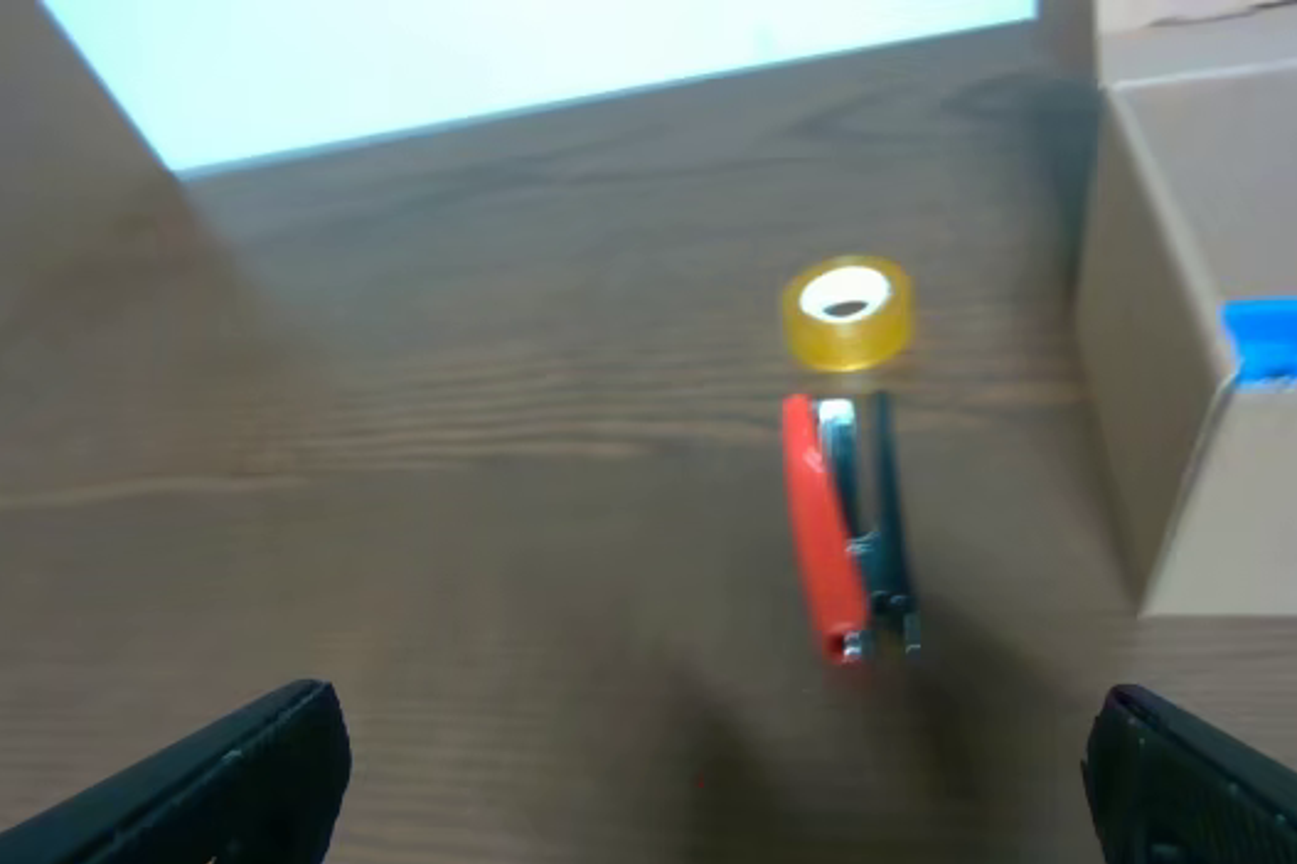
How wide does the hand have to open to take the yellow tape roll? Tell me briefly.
Approximately 5.3 cm.
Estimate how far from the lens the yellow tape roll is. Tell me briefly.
34.5 cm, roughly.
